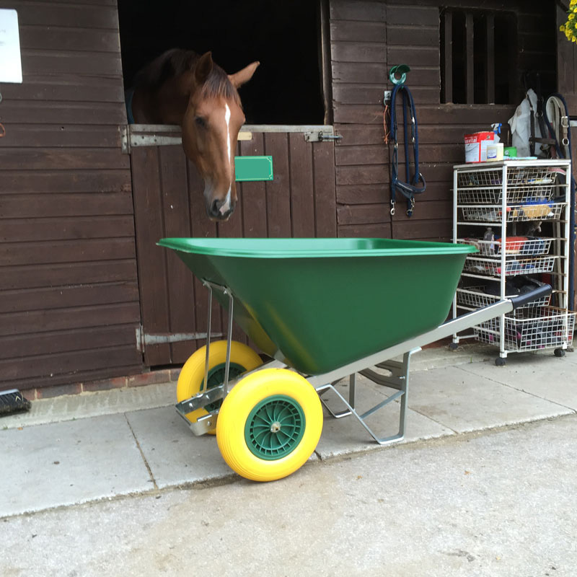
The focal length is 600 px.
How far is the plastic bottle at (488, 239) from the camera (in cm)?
443.4
